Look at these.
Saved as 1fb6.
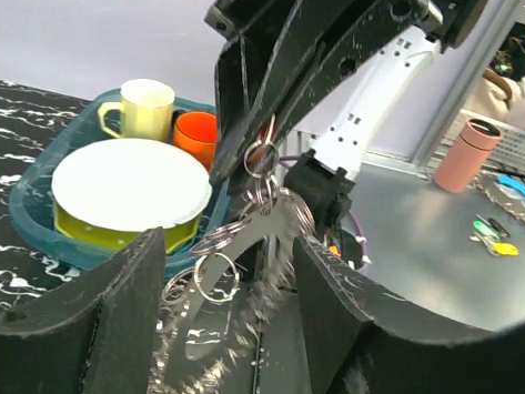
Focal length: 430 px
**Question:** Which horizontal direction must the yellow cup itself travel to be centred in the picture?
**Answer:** Right

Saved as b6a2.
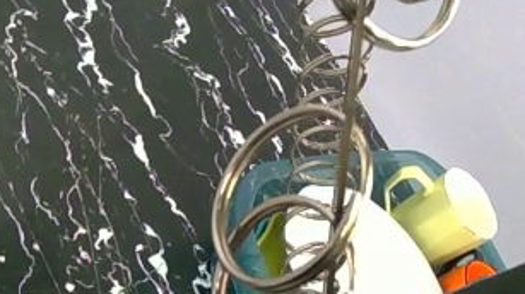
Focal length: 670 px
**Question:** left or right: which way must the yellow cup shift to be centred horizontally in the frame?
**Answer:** Left

